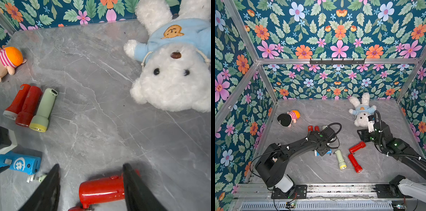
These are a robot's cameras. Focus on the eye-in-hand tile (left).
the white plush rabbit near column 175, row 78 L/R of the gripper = right
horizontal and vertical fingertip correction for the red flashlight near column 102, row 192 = 1.0 inches right, then 5.7 inches down
